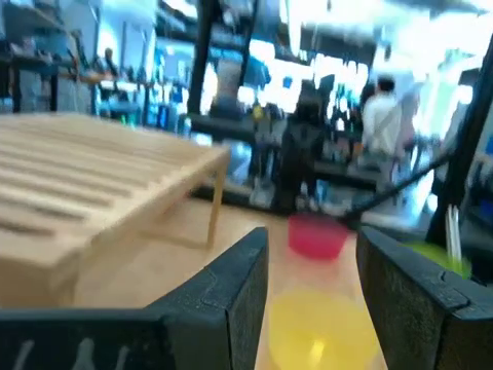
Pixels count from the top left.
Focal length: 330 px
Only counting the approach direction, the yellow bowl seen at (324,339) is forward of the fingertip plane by 206 millimeters.
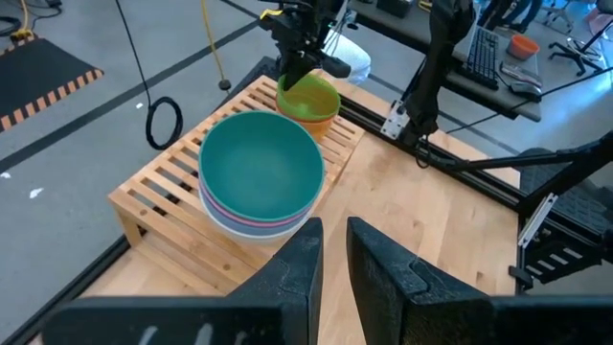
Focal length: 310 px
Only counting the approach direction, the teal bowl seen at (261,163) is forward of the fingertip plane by 303 millimeters.
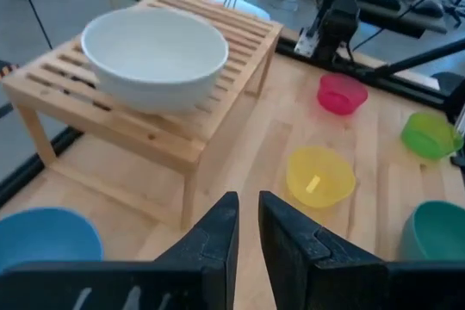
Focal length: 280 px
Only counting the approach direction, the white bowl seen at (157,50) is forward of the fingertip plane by 277 millimeters.
